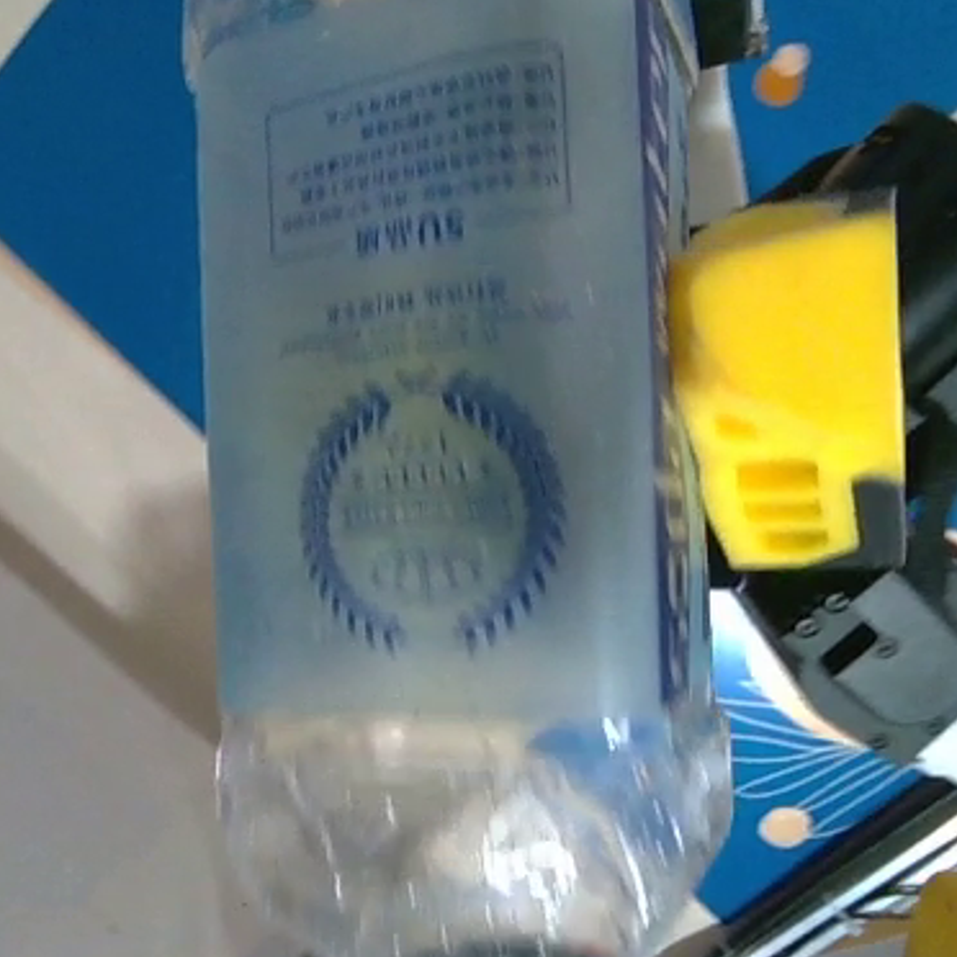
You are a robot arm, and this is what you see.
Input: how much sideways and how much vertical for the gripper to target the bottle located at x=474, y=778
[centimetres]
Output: 0.8 cm right and 0.8 cm up
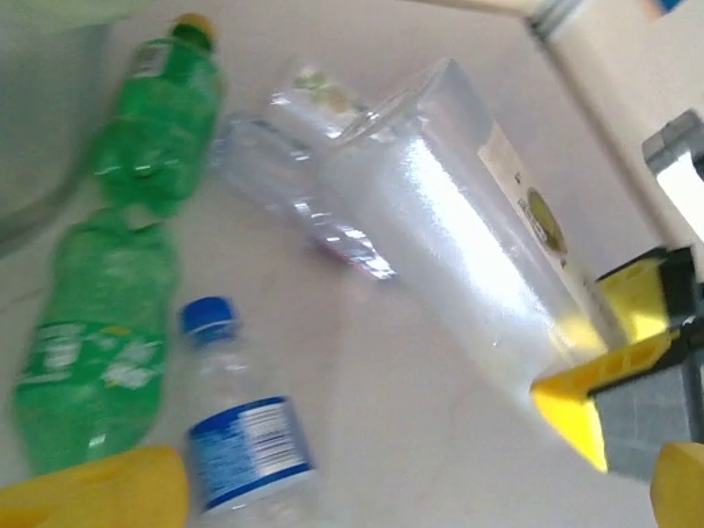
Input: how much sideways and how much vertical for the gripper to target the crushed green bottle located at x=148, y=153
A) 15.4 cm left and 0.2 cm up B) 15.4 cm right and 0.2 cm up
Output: A) 15.4 cm left and 0.2 cm up
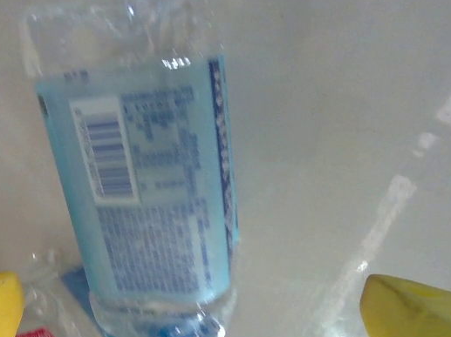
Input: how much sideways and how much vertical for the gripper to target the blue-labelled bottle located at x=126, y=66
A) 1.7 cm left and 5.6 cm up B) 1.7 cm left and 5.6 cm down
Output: A) 1.7 cm left and 5.6 cm up
